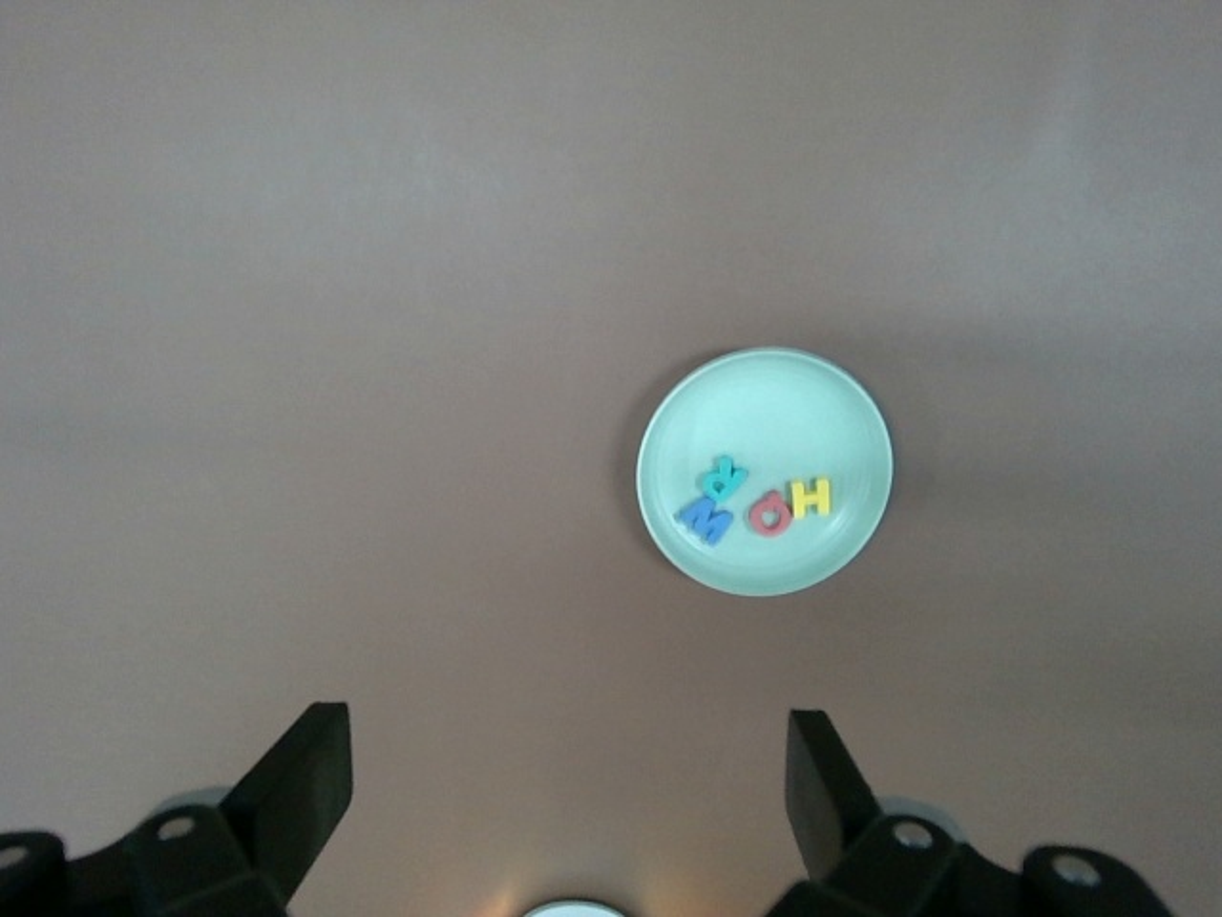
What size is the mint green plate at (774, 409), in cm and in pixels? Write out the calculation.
Real size ~ 20.1 cm
Opposite edges: (638, 471), (892, 471)
Size in pixels = 892 - 638 = 254 px
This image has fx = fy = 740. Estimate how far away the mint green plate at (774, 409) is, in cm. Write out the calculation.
Depth = focal length * real size / size in pixels = 740 * 20.1 / 254 = 58.6 cm
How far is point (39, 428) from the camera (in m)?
0.606
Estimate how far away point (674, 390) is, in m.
0.558
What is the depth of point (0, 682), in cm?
66.9
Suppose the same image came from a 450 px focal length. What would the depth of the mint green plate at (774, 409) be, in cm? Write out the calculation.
Depth = focal length * real size / size in pixels = 450 * 20.1 / 254 = 35.6 cm
